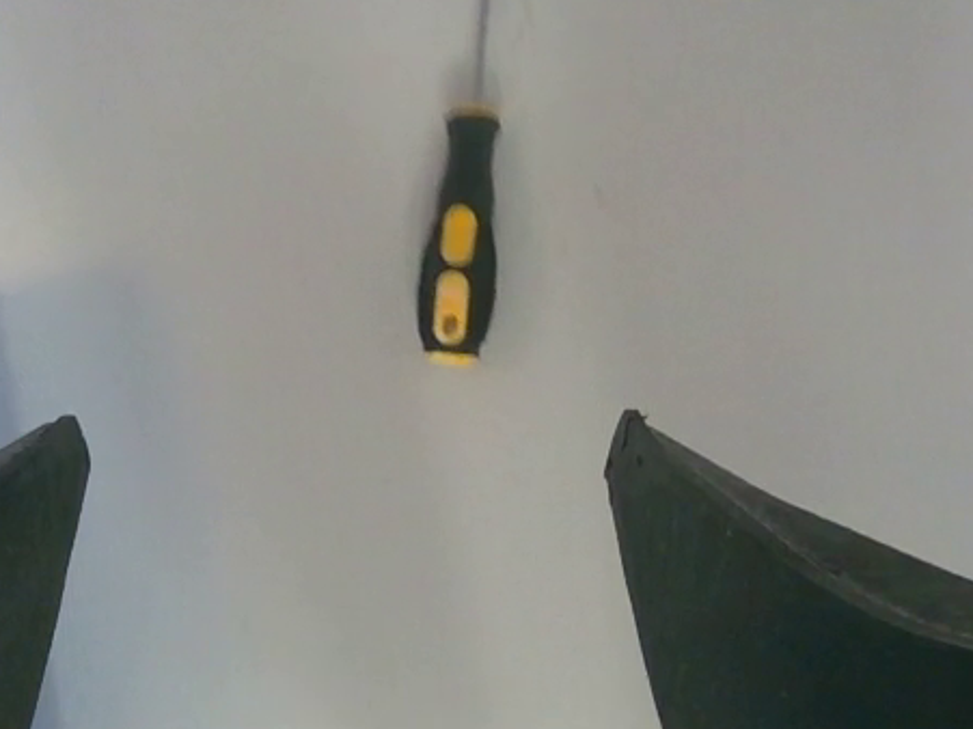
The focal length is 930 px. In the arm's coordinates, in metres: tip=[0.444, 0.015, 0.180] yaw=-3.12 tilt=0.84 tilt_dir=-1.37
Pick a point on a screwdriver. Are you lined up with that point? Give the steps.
Screwdriver: at (458, 249)
Spot straight below the gripper: (442, 348)
Offset right in the image ≈ 0.005 m
Offset up in the image ≈ 0.032 m
Image right, in the arm's axes = (cos(yaw), sin(yaw)) = (cos(-3.12), sin(-3.12)) = (-1.000, -0.022)
Image up, in the arm's axes = (-sin(yaw), cos(yaw)) = (0.022, -1.000)
Move = offset right × image right + offset up × image up = 0.005 × (-1.000, -0.022) + 0.032 × (0.022, -1.000) = (-0.004, -0.032) m
New position = tip + move = (0.444, 0.015) + (-0.004, -0.032) = (0.440, -0.017) m
Distance to move = √((-0.004)² + (-0.032)²) = 0.032 m
Lined up (within 0.02 m)? 0.032 ≥ 0.02, so no
